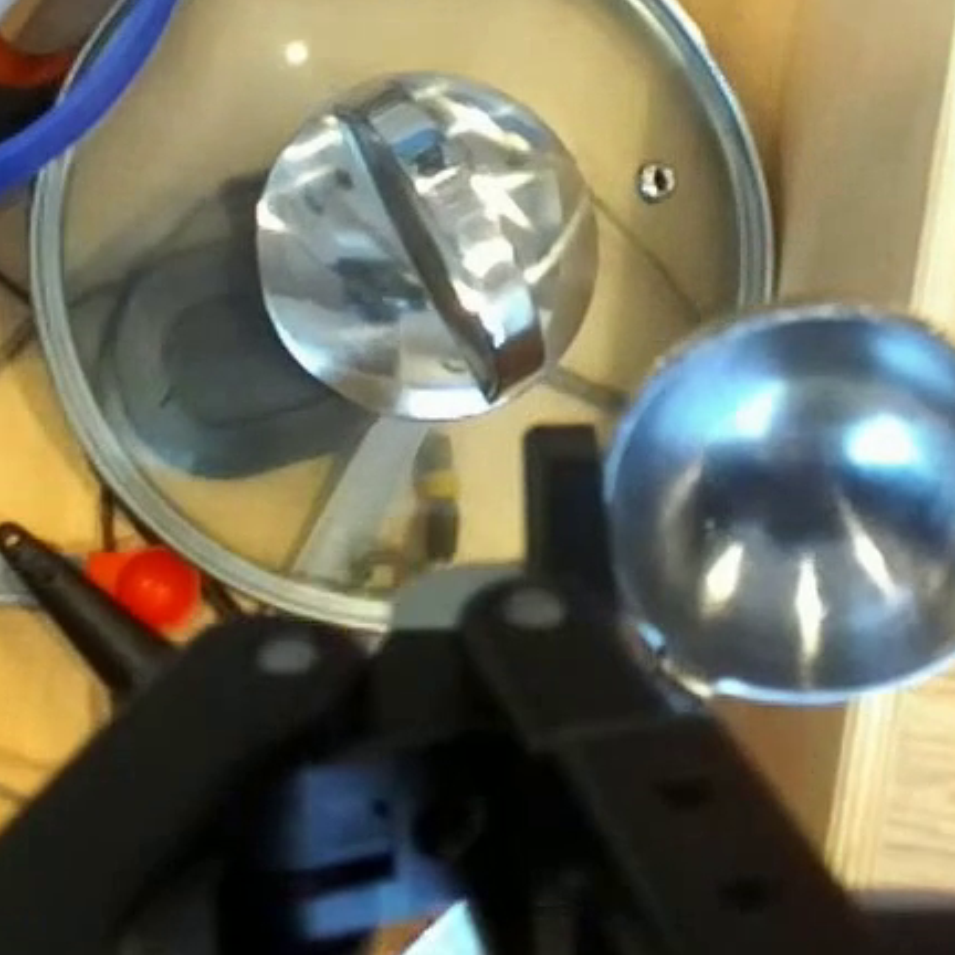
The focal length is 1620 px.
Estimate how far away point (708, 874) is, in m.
0.089
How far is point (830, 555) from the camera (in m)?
0.156
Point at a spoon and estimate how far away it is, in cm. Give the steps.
Location: (821, 489)
Edge pixels: (824, 306), (824, 704)
Size in pixels = 704 - 306 = 398 px
True size ≈ 3.8 cm
Depth = focal length × true size / size in pixels = 1620 × 3.8 / 398 = 15.5 cm
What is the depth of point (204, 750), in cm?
10.7
